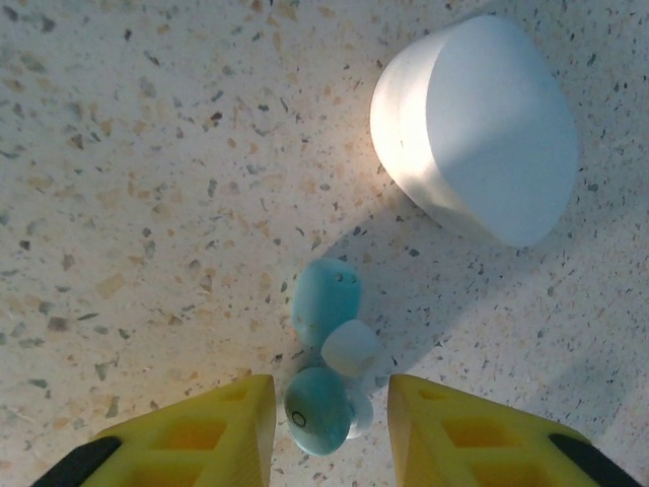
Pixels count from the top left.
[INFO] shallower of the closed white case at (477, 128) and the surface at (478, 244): the closed white case at (477, 128)
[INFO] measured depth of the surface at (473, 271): 129mm
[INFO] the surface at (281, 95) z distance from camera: 88mm
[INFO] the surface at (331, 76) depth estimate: 93mm
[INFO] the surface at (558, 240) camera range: 150mm
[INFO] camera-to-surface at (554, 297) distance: 155mm
